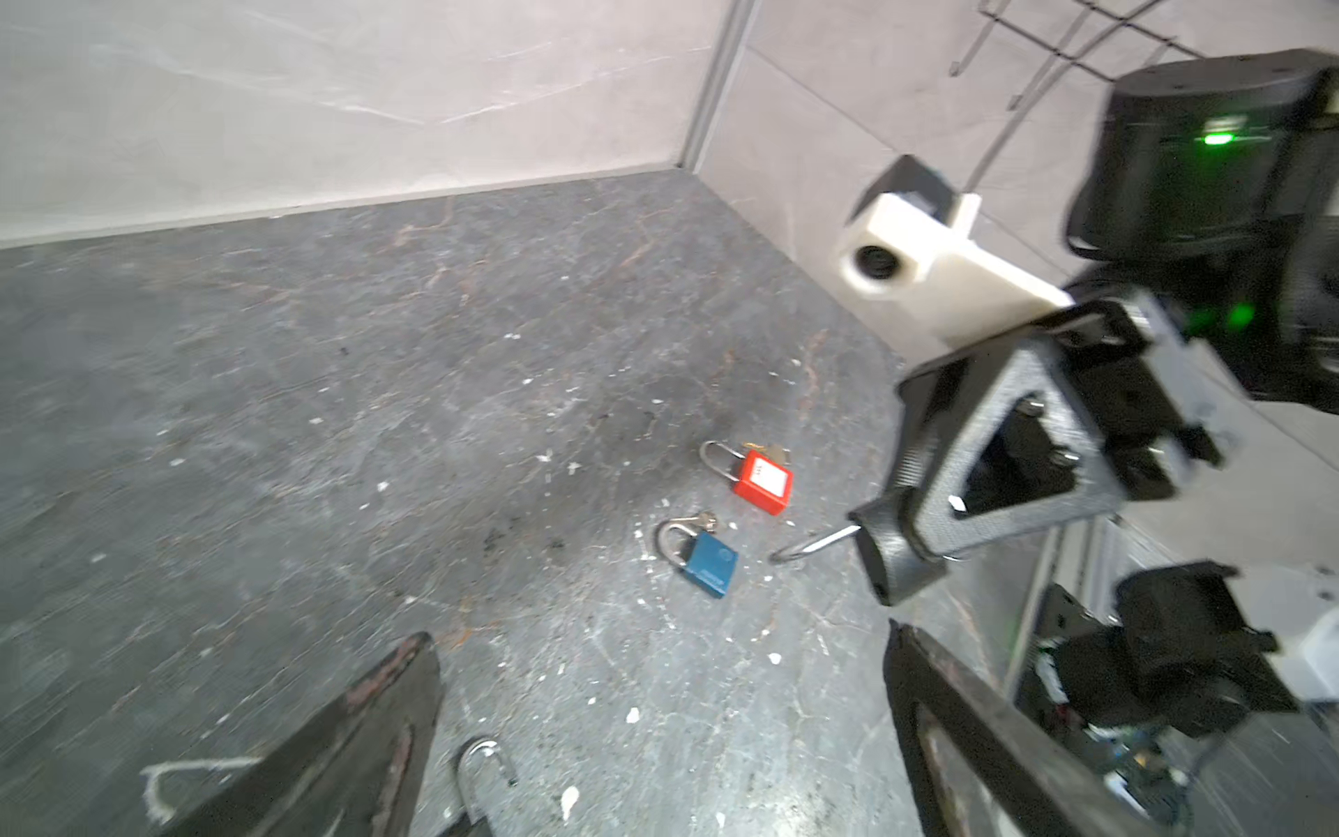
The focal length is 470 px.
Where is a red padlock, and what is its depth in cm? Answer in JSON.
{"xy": [764, 480], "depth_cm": 41.5}
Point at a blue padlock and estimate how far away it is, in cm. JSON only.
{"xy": [708, 565], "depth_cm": 35.4}
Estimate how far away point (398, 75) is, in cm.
46.2
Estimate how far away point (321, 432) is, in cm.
33.1
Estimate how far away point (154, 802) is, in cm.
21.0
